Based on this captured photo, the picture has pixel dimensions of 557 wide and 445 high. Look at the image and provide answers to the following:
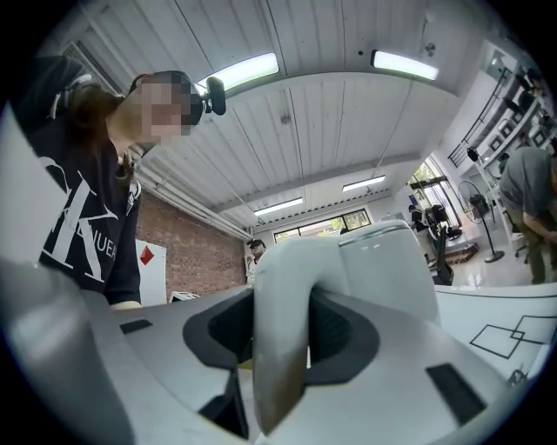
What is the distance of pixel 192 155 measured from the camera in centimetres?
171.4

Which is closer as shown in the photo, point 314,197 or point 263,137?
point 263,137

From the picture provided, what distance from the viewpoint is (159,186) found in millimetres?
1592

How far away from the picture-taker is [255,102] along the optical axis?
1278 mm

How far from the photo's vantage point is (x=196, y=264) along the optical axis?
2372 mm

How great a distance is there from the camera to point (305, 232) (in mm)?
4635

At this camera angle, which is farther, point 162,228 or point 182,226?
point 182,226

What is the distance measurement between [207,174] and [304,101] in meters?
1.967

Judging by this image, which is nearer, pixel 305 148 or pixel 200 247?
pixel 305 148

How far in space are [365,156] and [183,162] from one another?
359.2 cm

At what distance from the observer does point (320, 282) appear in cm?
9.0

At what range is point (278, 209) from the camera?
4.062 meters

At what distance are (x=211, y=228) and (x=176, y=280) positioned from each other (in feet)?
5.584

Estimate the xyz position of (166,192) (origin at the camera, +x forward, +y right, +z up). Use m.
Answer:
(1.710, -1.835, 0.475)

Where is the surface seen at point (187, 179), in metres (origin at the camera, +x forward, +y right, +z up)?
(2.123, -1.752, 0.803)

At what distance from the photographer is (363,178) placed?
3.195 meters

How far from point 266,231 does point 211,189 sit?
104.92 inches
